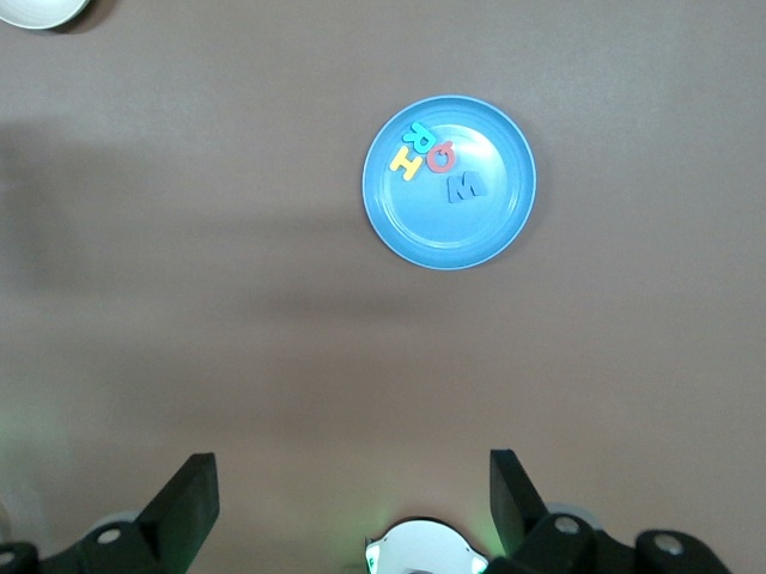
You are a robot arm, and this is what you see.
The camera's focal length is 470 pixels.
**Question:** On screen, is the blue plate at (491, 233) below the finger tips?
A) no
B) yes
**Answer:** A) no

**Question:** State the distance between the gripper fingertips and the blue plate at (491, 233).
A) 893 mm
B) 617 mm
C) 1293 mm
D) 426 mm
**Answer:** D) 426 mm

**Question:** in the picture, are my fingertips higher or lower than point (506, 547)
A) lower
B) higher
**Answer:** B) higher

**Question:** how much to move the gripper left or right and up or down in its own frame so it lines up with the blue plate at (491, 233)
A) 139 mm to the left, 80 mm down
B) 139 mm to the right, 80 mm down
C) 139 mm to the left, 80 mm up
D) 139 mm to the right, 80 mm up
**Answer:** D) 139 mm to the right, 80 mm up

